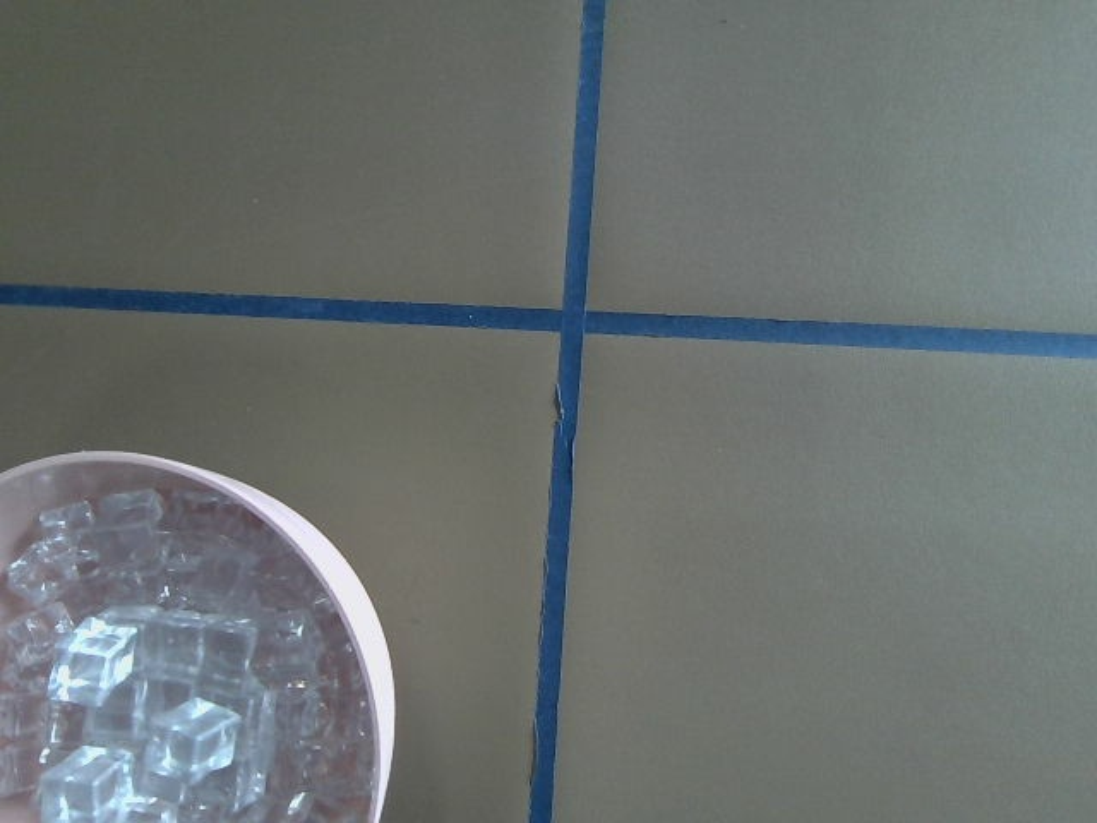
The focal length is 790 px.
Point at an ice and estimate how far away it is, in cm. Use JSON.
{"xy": [192, 738], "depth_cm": 31.2}
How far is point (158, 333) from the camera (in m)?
0.377
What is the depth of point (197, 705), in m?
0.312
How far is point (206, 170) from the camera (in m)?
0.375
